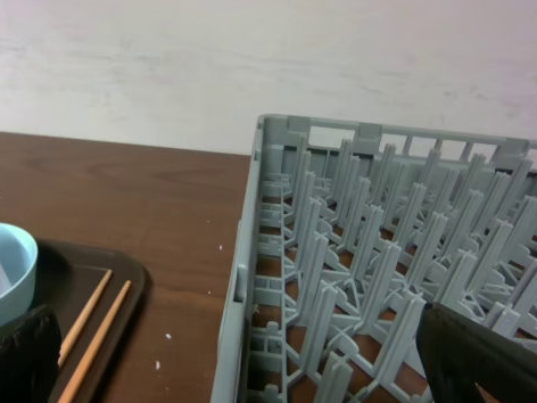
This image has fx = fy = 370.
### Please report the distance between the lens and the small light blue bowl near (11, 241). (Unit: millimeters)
317

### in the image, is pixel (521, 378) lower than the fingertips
yes

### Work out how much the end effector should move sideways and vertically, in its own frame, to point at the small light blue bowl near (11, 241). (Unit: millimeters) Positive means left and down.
189, 92

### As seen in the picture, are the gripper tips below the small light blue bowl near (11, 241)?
yes

